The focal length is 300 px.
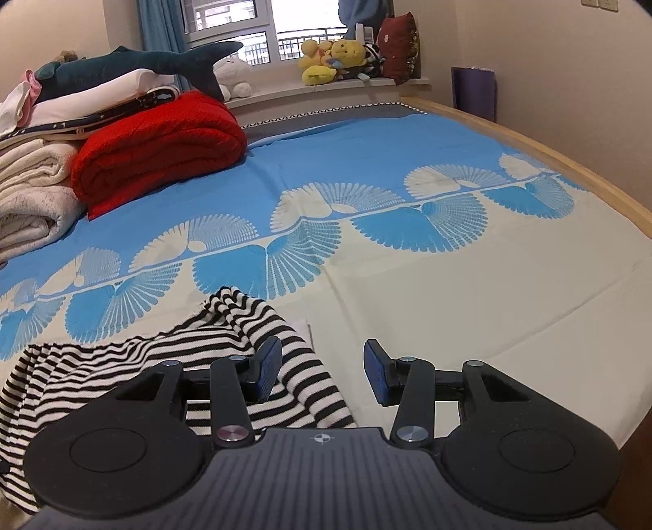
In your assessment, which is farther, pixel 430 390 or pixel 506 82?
pixel 506 82

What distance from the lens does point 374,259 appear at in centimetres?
45.1

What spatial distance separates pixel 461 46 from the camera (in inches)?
43.98

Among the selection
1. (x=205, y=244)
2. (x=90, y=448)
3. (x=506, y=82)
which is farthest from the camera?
(x=506, y=82)

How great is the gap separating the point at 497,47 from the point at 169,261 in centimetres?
153.6

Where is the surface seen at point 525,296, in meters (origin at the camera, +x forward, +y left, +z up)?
(0.351, -0.277, -0.031)

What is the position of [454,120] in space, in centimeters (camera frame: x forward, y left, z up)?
(99.6, -50.7, 59.3)

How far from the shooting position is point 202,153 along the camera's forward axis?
0.80m

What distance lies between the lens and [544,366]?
268mm

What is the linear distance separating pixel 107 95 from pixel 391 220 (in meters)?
0.93

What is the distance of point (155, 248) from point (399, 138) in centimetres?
76.6

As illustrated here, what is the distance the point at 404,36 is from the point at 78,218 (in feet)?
5.17

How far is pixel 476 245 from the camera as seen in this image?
17.61 inches

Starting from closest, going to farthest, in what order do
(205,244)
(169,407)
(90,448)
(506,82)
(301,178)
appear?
1. (90,448)
2. (169,407)
3. (205,244)
4. (301,178)
5. (506,82)

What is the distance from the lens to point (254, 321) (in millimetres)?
307

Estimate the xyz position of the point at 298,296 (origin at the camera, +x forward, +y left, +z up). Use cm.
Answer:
(41.2, 3.5, -3.0)

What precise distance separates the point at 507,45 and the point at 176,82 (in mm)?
1373

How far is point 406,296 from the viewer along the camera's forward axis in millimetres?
385

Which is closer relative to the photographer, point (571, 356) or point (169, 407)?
point (169, 407)

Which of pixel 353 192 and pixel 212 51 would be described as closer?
pixel 353 192

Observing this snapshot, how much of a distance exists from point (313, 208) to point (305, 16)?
1.98 metres

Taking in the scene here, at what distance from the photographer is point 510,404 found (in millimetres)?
61

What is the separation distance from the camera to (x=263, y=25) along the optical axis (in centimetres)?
155.6
